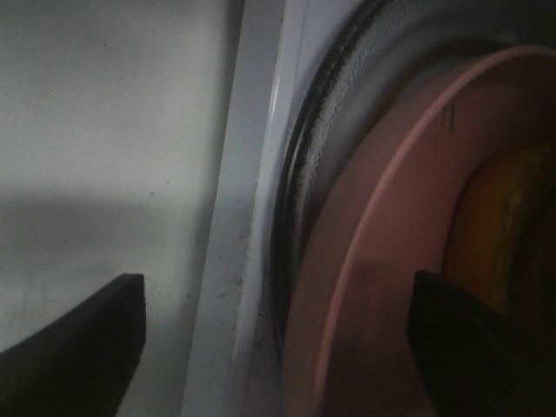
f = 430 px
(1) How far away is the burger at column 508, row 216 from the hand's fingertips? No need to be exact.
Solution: 0.10m
